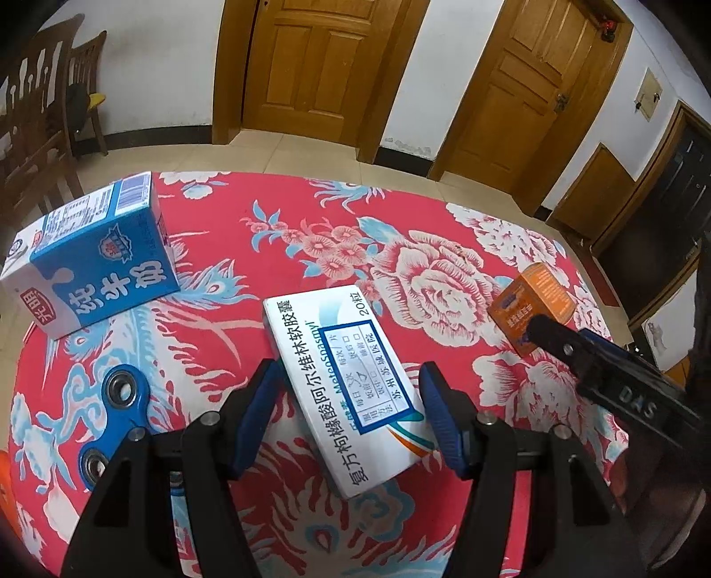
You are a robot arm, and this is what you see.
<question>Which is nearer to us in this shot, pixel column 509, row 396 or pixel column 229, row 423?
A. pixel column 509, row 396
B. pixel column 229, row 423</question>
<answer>B</answer>
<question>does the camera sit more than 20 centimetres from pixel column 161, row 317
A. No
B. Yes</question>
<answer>A</answer>
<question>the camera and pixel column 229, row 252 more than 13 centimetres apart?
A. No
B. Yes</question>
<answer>B</answer>
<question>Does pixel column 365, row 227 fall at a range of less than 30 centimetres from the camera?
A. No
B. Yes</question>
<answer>B</answer>
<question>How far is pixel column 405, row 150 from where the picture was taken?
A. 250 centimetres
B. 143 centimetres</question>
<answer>B</answer>
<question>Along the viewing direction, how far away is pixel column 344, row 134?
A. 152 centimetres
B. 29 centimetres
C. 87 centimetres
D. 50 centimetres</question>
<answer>A</answer>
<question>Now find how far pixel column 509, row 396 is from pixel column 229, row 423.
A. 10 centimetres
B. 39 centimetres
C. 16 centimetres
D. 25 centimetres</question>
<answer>C</answer>
